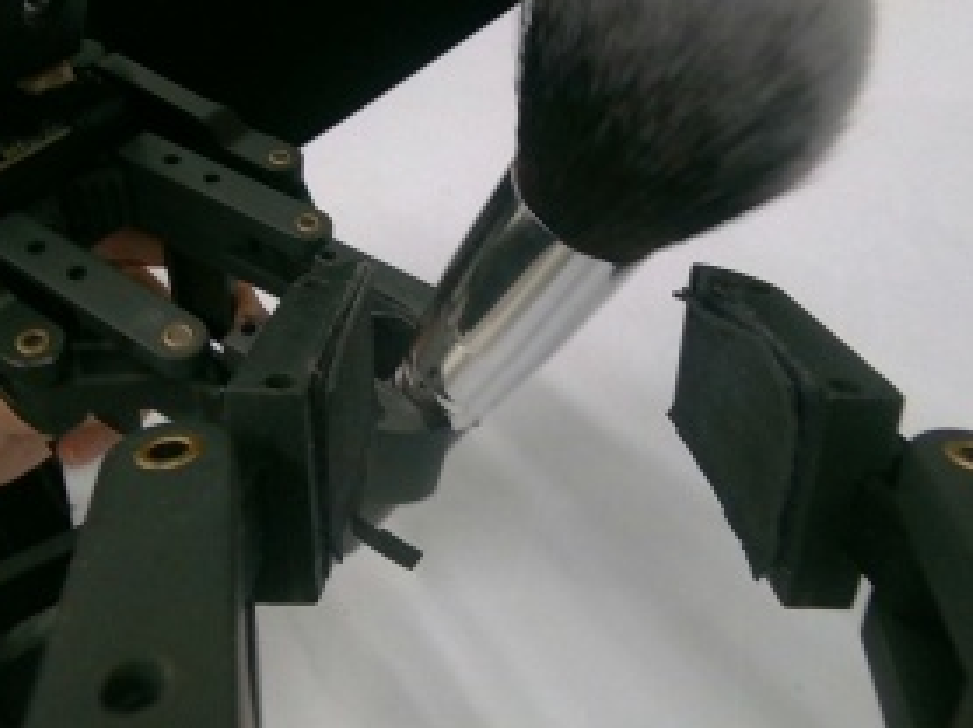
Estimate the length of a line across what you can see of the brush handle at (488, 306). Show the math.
Physical span ≈ 2.0 cm
Edge pixels: (444, 269), (548, 358)
Span in the image = √((548 - 444)² + (358 - 269)²) = 137 px
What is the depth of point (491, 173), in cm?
38.2
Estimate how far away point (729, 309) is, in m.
0.090
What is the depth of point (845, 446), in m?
0.073
